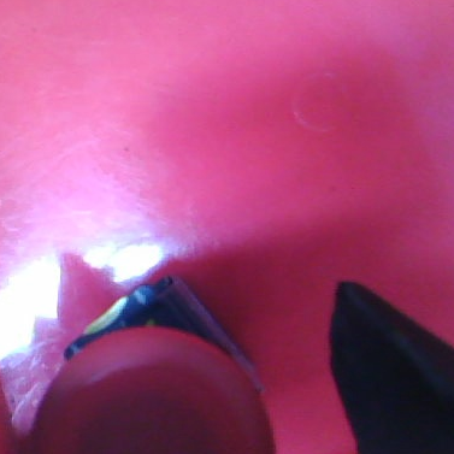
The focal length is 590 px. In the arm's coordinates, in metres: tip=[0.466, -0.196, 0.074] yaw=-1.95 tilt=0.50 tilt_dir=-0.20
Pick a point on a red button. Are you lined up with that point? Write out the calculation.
Red button: at (149, 412)
Spot straight below the gripper: (160, 338)
Gap right in the image ≈ 0.001 m
Gap up in the image ≈ -0.006 m
Image right, in the arm's axes = (cos(yaw), sin(yaw)) = (cos(-1.95), sin(-1.95)) = (-0.370, -0.929)
Image up, in the arm's axes = (-sin(yaw), cos(yaw)) = (0.929, -0.370)
Move = gap right × image right + gap up × image up = 0.001 × (-0.370, -0.929) + (-0.006) × (0.929, -0.370) = (-0.006, 0.001) m
Target = tip + move = (0.466, -0.196) + (-0.006, 0.001) = (0.460, -0.195) m
Length of the move = √((-0.006)² + 0.001²) = 0.006 m
Lined up (within 0.02 m)? 0.006 < 0.02, so yes
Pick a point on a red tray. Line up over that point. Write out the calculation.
Red tray: at (186, 82)
Spot straight below the gripper: (160, 338)
Gap right in the image ≈ 0.004 m
Gap up in the image ≈ 0.065 m
Image right, in the arm's axes = (cos(yaw), sin(yaw)) = (cos(-1.95), sin(-1.95)) = (-0.370, -0.929)
Image up, in the arm's axes = (-sin(yaw), cos(yaw)) = (0.929, -0.370)
Move = gap right × image right + gap up × image up = 0.004 × (-0.370, -0.929) + 0.065 × (0.929, -0.370) = (0.059, -0.028) m
Target = tip + move = (0.466, -0.196) + (0.059, -0.028) = (0.525, -0.224) m
Length of the move = √(0.059² + (-0.028)²) = 0.065 m
Lined up to begin with (within 0.02 m)? 0.065 ≥ 0.02, so no
